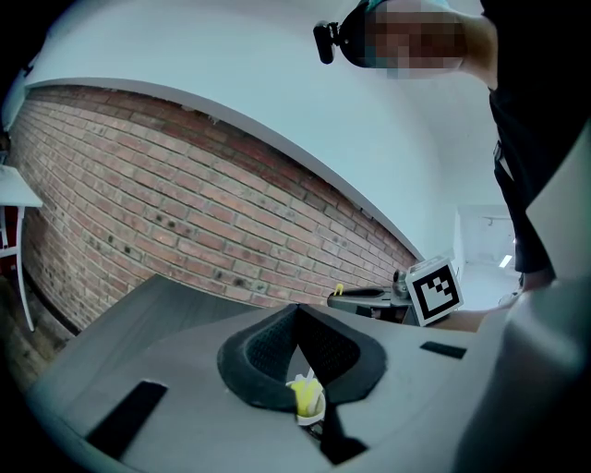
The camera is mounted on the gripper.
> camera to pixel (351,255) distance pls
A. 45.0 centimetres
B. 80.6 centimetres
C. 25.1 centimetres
B
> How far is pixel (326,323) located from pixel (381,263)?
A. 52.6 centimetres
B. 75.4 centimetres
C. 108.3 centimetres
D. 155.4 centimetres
C
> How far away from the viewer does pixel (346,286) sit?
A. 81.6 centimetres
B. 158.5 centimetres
A
